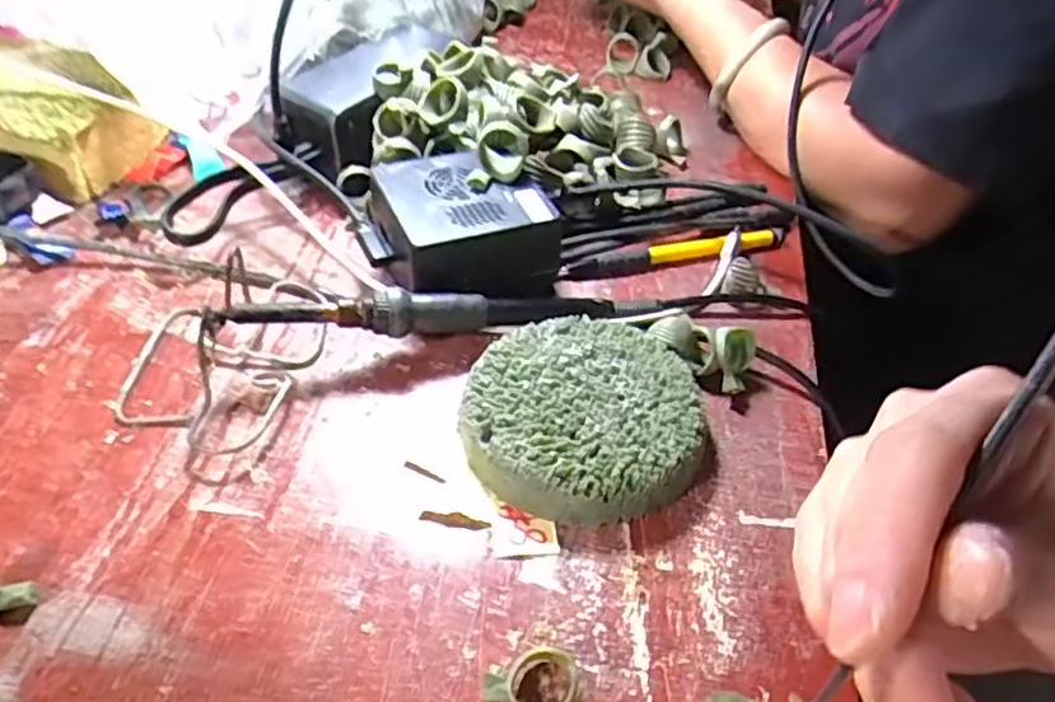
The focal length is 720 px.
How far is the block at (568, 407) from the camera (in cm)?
31.2
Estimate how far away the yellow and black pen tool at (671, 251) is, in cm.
40.8
